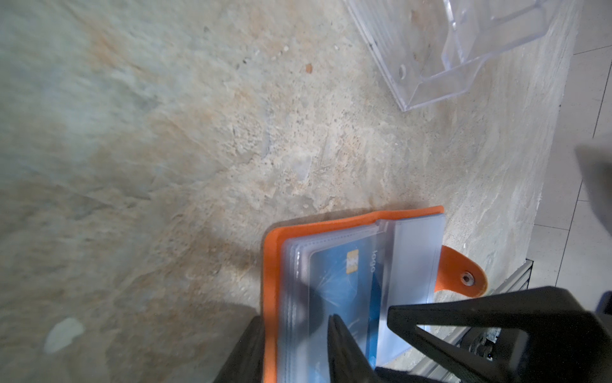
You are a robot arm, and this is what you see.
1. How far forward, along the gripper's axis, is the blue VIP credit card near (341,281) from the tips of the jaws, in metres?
0.022 metres.
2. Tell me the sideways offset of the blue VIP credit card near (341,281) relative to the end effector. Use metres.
Right: 0.026 metres.
